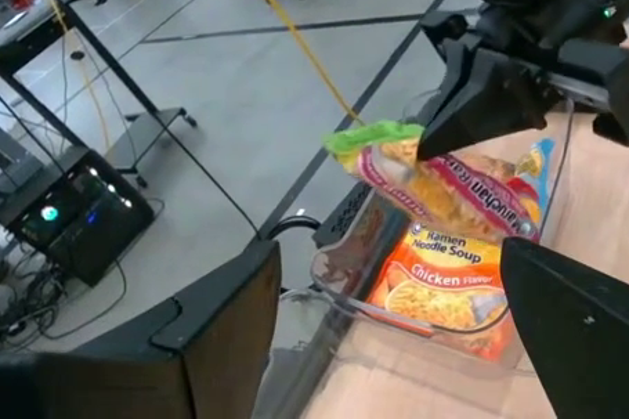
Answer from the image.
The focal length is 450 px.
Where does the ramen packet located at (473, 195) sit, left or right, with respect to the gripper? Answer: Right.
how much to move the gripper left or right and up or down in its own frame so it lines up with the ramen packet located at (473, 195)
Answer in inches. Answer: Right by 3.2 inches; down by 2.7 inches.
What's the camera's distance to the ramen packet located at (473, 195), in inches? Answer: 12.7 inches.
